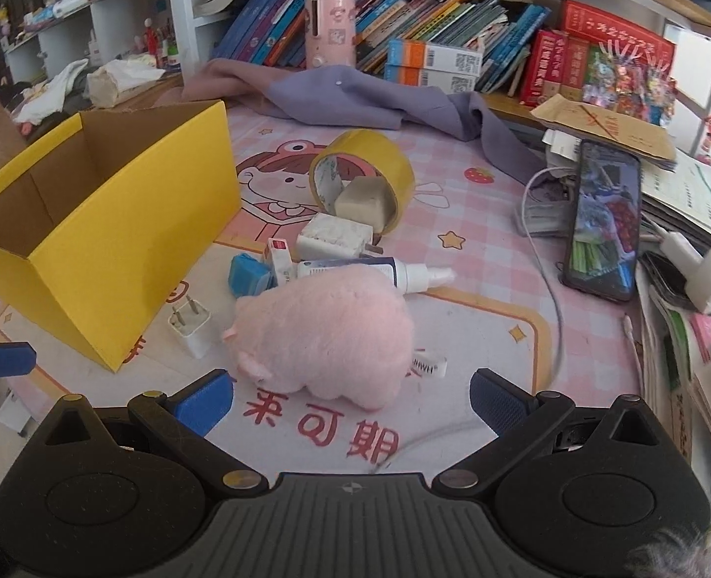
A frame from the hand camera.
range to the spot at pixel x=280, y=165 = 42 cm
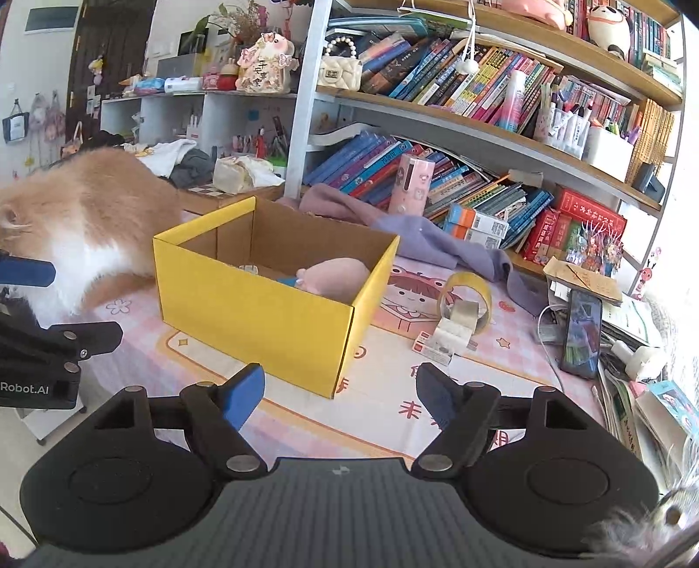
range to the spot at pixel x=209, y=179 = 86 cm
